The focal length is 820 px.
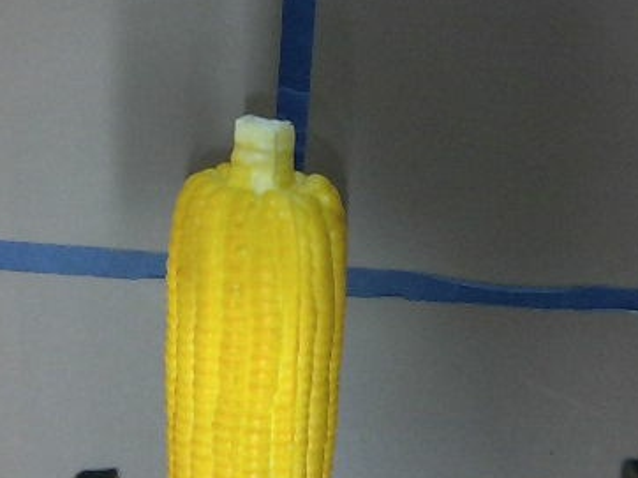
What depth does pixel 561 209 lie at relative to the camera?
10.35 inches

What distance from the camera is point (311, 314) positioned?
8.77 inches

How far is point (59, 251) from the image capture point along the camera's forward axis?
10.33 inches

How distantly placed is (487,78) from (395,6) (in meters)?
0.036

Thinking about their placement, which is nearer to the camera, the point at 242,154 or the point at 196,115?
the point at 242,154

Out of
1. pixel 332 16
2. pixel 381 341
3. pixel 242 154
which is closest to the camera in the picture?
pixel 242 154

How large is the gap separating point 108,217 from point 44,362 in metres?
0.054

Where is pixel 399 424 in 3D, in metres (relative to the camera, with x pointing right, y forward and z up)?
(0.027, 0.279, -0.062)

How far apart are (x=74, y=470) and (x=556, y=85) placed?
20.2cm

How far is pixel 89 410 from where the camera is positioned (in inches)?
10.83

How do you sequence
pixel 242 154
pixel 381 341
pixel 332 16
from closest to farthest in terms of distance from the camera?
pixel 242 154
pixel 332 16
pixel 381 341

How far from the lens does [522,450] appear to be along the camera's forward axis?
0.282 meters

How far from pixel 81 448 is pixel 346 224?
0.122 metres

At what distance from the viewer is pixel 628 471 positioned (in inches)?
5.76

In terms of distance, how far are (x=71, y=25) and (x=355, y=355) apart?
0.139 metres

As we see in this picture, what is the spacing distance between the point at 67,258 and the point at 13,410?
5.6cm

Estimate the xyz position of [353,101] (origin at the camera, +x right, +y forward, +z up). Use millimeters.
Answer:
(11, 253, 43)

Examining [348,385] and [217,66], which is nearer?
[217,66]

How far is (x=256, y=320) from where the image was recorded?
219 mm

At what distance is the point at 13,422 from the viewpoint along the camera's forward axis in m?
0.276

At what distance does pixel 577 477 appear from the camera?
28.5cm

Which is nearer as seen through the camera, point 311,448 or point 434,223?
point 311,448

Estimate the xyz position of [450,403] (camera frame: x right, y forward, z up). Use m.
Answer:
(0.044, 0.278, -0.054)
